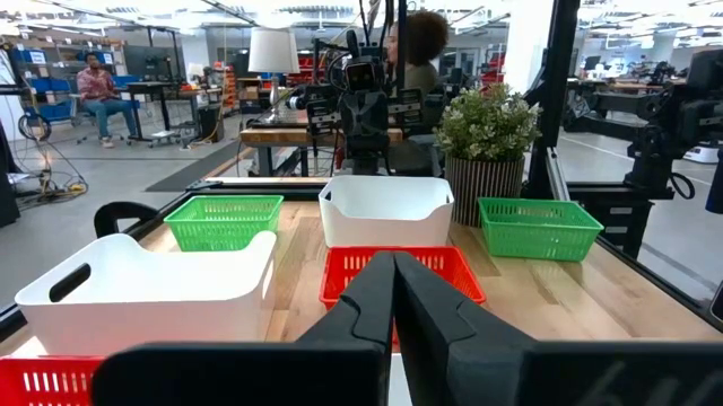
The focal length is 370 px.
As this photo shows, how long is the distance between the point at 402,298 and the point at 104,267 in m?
0.430

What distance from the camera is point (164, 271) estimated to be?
412 millimetres

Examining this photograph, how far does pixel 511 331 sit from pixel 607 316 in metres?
0.432

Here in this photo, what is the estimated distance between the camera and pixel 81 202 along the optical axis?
3197 mm

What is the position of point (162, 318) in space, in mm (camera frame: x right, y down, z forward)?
(-166, 93, 299)

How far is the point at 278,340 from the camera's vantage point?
0.372 metres

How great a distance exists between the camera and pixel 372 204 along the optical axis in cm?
66.1

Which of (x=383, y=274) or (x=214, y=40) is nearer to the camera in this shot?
(x=383, y=274)

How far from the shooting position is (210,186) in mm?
821

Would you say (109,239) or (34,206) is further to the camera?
(34,206)

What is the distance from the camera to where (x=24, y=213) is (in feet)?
9.653

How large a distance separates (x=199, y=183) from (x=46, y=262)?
206.7 centimetres

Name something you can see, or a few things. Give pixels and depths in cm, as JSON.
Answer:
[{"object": "seated person", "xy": [101, 84], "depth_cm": 427.9}]

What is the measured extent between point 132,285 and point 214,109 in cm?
494.2

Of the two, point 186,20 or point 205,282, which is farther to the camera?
point 186,20

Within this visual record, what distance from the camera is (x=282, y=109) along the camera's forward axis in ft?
6.728

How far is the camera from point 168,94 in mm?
4660

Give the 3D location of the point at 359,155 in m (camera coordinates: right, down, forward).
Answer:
(-0.008, -0.104, 0.751)
